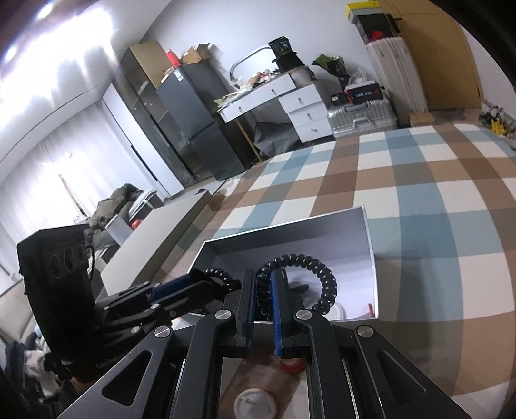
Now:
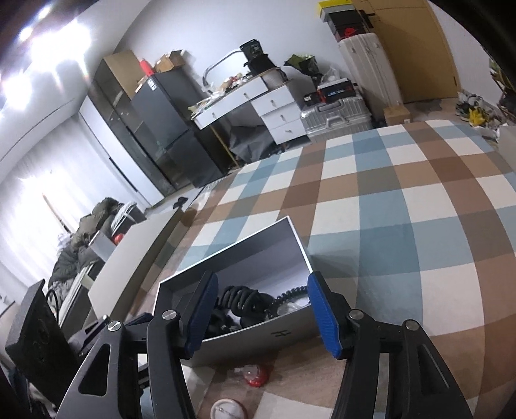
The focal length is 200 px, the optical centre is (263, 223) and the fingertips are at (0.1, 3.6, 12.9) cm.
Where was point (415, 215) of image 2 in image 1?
[450, 207]
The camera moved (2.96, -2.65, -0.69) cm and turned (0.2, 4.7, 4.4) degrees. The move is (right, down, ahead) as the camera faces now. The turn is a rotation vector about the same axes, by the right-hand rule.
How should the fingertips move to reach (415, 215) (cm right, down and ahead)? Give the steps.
In image 1: (450, 207)
Lens distortion: too large to triangulate
Depth by eye: about 18.1 cm
Right of the camera: about 17.6 cm
Down from the camera: about -0.9 cm
Offset = (right, down, depth) - fingertips = (17.6, -0.9, 18.1) - (0.1, 3.6, 12.9) = (17.5, -4.5, 5.2) cm
Would the fingertips close on that exact spot? no
